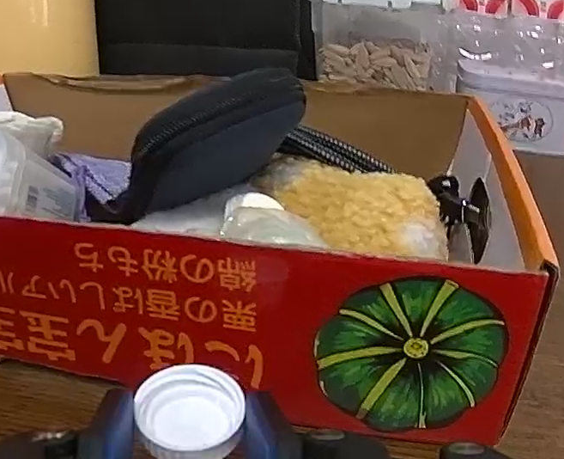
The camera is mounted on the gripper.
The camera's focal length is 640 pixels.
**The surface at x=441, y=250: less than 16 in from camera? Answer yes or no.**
Yes

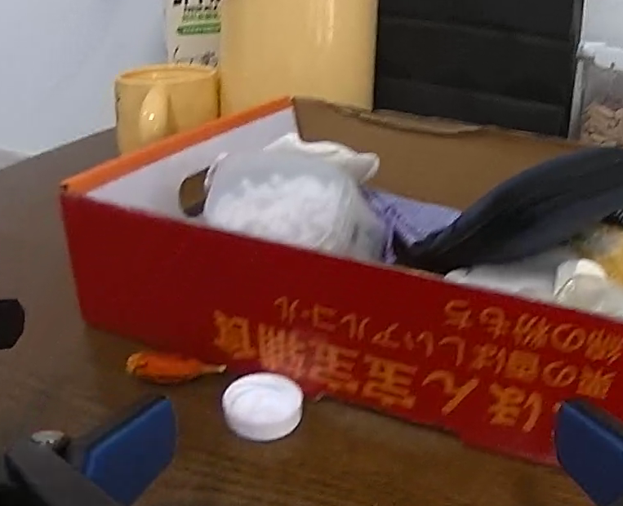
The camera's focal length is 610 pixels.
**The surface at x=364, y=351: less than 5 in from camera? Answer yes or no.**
No

